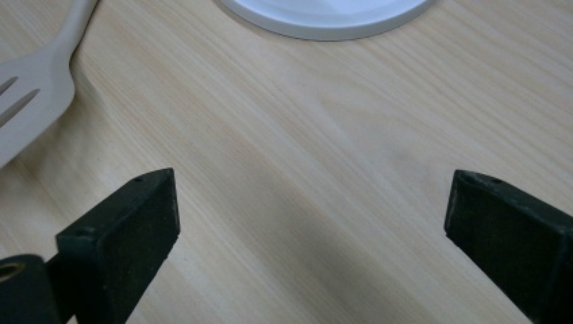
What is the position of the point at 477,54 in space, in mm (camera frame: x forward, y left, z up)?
(197, -130, 73)

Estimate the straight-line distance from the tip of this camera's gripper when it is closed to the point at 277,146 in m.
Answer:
0.073

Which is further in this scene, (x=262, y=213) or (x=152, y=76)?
(x=152, y=76)

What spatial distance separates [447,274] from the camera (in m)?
0.160

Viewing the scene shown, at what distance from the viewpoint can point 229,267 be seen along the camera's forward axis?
0.536ft

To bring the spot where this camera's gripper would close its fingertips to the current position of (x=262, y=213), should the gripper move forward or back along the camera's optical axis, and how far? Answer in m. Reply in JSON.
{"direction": "forward", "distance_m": 0.059}

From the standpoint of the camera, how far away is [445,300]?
156 millimetres

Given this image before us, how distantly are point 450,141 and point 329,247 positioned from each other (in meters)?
0.100

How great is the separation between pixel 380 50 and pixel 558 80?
4.58 inches

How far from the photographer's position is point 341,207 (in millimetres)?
171

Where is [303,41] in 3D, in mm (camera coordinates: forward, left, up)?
(204, -12, 84)

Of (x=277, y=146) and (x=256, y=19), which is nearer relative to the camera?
(x=277, y=146)

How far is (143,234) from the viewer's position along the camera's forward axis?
0.232ft

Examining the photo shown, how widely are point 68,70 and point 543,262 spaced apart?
0.251m

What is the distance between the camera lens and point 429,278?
0.159m

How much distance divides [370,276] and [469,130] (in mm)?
109

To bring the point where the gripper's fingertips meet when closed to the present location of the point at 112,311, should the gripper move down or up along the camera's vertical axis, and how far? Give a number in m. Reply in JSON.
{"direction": "down", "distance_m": 0.024}

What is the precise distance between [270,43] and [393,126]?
0.100 meters

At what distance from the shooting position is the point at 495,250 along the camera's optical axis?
7.7cm

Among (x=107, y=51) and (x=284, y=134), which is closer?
(x=284, y=134)

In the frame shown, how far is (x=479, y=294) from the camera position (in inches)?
6.16

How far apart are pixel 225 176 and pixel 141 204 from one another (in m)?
0.108

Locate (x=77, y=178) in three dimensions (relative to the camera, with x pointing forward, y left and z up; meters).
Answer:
(0.180, 0.129, -0.011)

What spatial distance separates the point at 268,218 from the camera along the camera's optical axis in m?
0.171

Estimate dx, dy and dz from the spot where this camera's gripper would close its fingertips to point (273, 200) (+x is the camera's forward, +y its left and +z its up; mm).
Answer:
(61, 16, -16)
